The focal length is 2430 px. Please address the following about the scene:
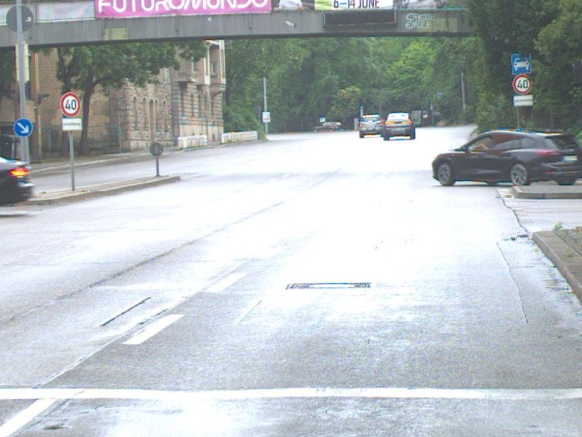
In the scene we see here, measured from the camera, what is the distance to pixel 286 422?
12.6m

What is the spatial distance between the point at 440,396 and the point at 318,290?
9.16 metres

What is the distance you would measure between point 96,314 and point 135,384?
5826mm

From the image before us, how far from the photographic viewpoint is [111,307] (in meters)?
21.5

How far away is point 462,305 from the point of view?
820 inches

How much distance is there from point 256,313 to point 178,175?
5078 centimetres

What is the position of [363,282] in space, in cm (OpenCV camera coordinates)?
(71, 63, 2410)

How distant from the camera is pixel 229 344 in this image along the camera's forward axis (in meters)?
17.4

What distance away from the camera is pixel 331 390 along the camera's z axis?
1416cm

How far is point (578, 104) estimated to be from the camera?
71.3 metres

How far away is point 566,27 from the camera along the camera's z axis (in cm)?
7074

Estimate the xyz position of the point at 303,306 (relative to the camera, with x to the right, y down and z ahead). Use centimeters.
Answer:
(10, 75, 2108)

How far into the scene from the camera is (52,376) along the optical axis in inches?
593

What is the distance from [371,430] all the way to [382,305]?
28.5 feet

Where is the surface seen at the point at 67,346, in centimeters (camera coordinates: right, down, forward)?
(-159, 90, 1735)

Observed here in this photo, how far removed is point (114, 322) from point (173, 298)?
2.88m

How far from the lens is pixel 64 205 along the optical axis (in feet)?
154

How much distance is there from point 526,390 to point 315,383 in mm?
1306
